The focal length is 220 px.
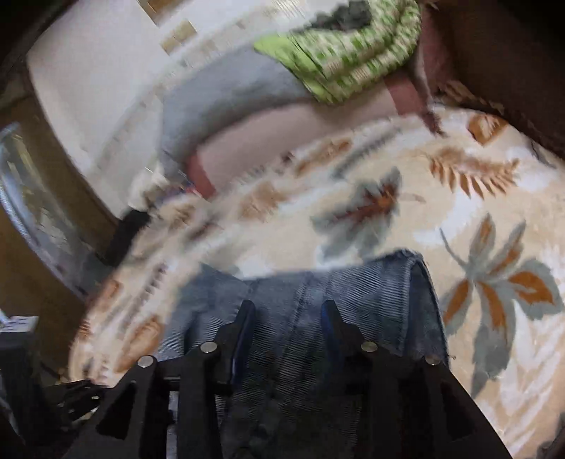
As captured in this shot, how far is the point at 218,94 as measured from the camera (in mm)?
512

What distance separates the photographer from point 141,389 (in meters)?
0.047

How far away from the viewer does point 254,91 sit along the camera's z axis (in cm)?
48.6

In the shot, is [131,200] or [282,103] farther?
[131,200]

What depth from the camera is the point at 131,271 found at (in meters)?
0.572

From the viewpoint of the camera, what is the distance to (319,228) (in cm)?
28.6

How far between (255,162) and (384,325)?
0.622 meters

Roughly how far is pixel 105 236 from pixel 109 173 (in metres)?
0.411

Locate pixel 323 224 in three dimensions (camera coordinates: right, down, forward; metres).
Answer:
(0.049, -0.034, 0.287)

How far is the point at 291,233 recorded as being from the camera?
30.9cm

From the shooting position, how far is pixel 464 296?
12.5 cm

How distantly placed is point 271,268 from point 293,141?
44.4cm

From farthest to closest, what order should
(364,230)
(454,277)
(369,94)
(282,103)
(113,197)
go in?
(113,197) > (282,103) > (369,94) > (364,230) > (454,277)

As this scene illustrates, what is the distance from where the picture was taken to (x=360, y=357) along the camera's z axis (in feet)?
0.231

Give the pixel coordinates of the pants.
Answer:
(353, 282)

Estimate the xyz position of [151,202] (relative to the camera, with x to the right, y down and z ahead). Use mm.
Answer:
(-575, -199, 781)

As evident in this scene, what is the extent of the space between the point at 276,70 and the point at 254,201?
38.3 cm

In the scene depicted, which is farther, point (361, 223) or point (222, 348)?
point (361, 223)
